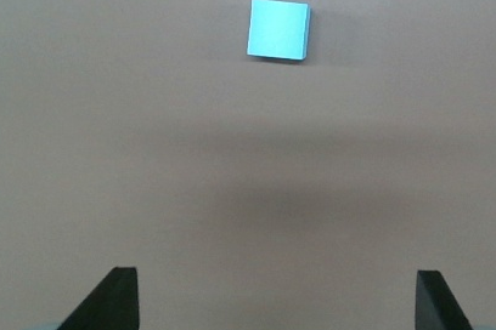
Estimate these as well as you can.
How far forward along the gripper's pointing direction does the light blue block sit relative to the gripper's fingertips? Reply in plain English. Approx. 381 mm.
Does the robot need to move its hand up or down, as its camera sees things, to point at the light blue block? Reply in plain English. Camera frame says up.
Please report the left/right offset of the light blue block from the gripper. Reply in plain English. My estimate is 24 mm to the left.
